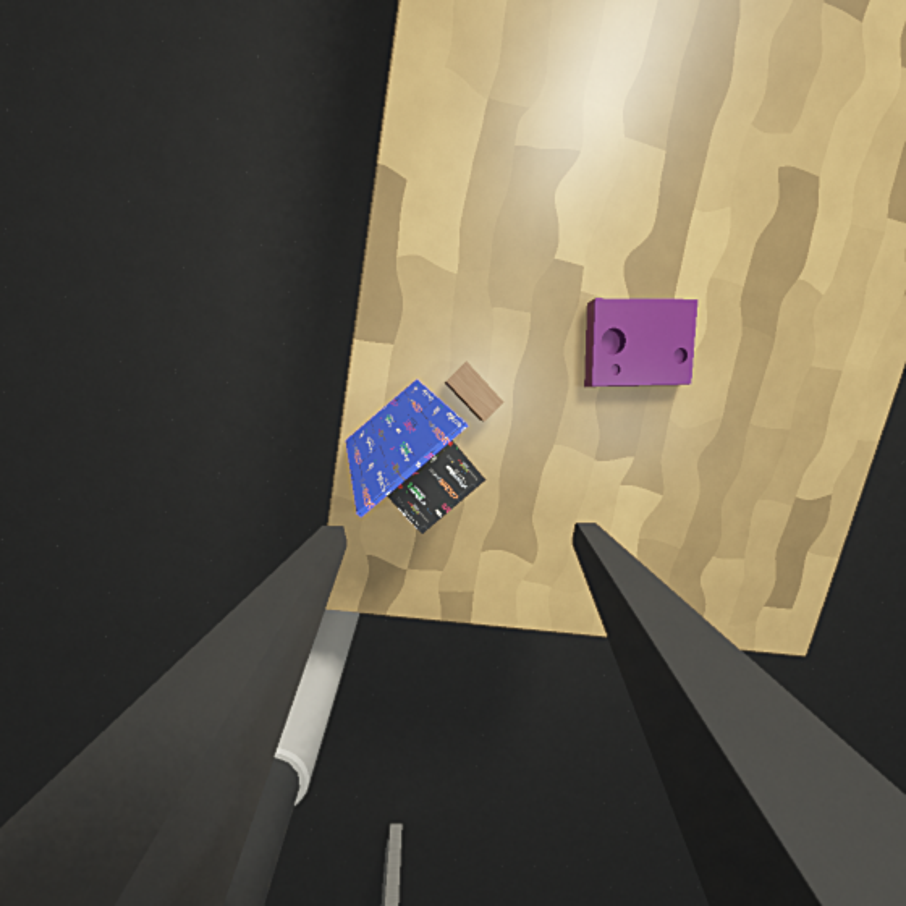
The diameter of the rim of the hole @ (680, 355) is 1.6 cm.
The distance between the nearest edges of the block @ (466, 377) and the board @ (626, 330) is 9.7 cm.
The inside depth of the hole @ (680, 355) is 0.6 cm.
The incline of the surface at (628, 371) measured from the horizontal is 1 deg.
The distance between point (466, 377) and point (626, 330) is 17.5 cm.
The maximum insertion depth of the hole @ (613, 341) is 1.0 cm.
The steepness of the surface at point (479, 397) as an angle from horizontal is 1 deg.
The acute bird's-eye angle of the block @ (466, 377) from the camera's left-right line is 46 deg.
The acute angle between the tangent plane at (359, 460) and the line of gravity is 23 deg.
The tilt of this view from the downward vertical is 10 deg.
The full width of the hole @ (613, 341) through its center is 2.7 cm.
